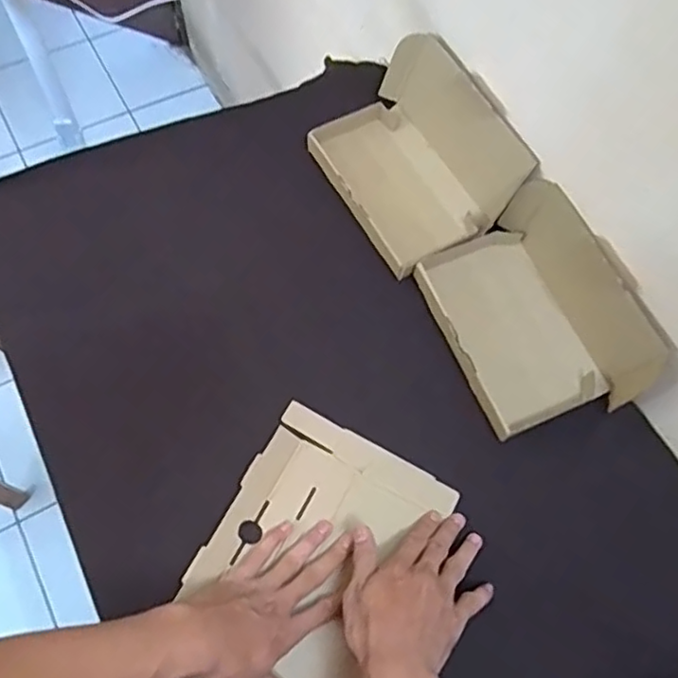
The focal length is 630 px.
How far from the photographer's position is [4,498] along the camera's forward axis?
51.26 inches

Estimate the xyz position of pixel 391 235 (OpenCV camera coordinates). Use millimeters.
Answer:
(58, -115, 700)

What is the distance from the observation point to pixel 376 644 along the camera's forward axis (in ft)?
1.513

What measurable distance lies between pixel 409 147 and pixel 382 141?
3.4 centimetres

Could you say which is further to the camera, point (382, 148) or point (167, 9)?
point (167, 9)

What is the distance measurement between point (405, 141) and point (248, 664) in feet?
1.905

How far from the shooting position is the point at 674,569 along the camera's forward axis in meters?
0.597

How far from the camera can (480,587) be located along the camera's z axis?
0.564 meters

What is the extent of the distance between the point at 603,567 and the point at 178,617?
405mm

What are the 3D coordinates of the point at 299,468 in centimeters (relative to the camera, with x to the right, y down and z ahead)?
(-3.8, 12.4, 60.6)

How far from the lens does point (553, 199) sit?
25.36 inches

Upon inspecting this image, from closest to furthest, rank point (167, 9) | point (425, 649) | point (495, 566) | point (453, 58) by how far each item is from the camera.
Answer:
point (425, 649) < point (495, 566) < point (453, 58) < point (167, 9)

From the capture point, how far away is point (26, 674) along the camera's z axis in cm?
36.0

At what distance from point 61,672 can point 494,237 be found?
1.837 feet

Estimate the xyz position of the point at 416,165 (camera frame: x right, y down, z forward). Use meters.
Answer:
(0.092, -0.208, 0.754)

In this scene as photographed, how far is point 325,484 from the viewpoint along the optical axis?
23.67 inches

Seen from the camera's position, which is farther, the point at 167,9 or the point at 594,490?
the point at 167,9

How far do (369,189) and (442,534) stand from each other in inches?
15.26

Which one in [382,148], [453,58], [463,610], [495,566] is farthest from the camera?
[382,148]

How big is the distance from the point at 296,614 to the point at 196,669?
0.364ft

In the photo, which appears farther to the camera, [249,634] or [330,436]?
[330,436]

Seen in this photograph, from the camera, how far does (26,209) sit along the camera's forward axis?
690 millimetres

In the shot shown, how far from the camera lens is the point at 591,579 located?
0.607 meters
